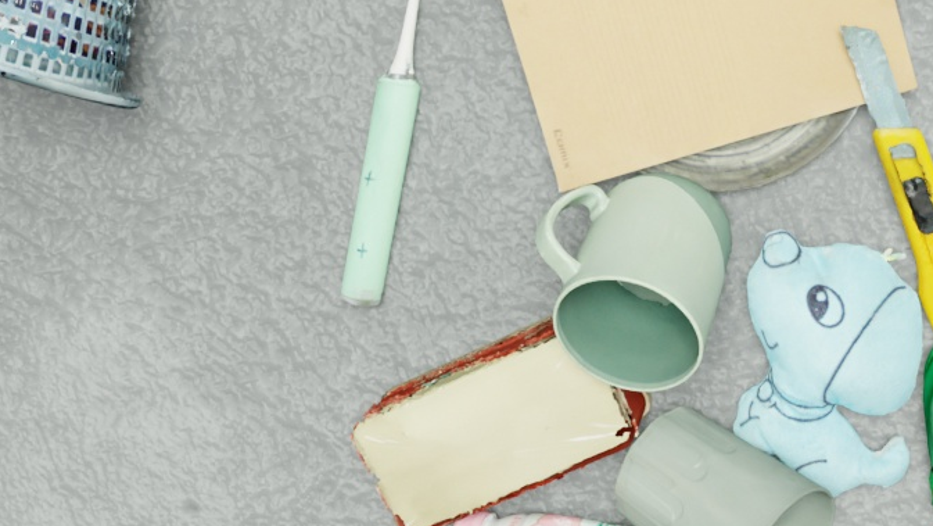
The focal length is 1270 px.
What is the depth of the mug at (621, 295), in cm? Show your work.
Endpoints: (638, 174), (638, 392)
True size ≈ 12.2 cm
Size in pixels = 392 - 174 = 218 px
Distance = focal length · true size / size in pixels = 1270 · 12.2 / 218 = 71.1 cm
